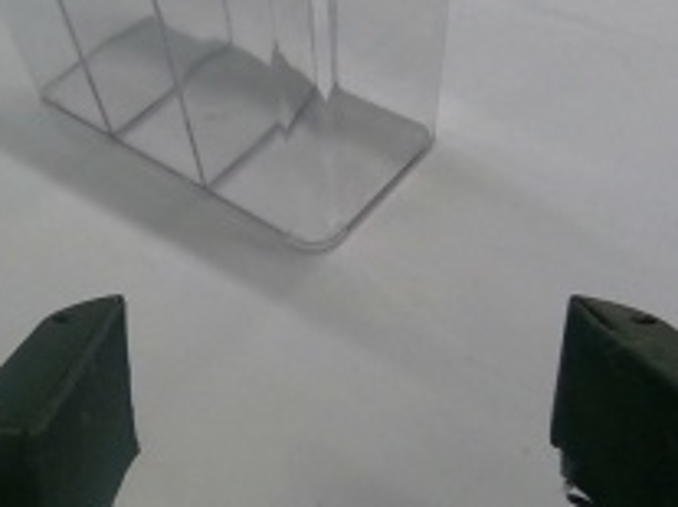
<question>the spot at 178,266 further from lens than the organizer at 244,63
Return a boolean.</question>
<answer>true</answer>
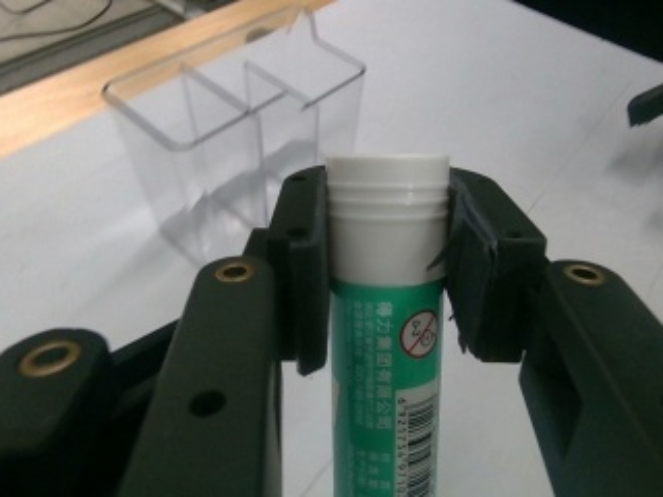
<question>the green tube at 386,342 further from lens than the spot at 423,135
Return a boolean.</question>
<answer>false</answer>
